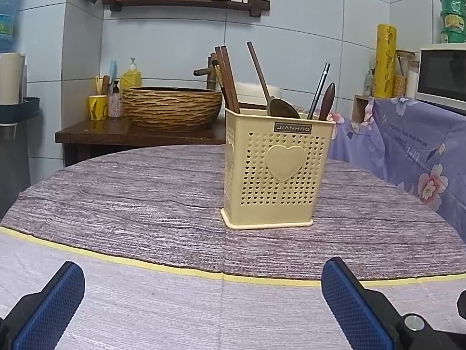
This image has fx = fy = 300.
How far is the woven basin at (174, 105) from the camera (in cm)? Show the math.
Actual size ≈ 13.7 cm
Opposite edges: (171, 128), (172, 87)
Size in the image = √((172 − 171)² + (128 − 87)²) = 41 px
Depth = focal length × actual size ÷ size in the image = 300 × 13.7 ÷ 41 = 100.2 cm
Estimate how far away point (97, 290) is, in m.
0.257
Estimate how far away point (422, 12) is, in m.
0.909
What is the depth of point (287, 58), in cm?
129.2
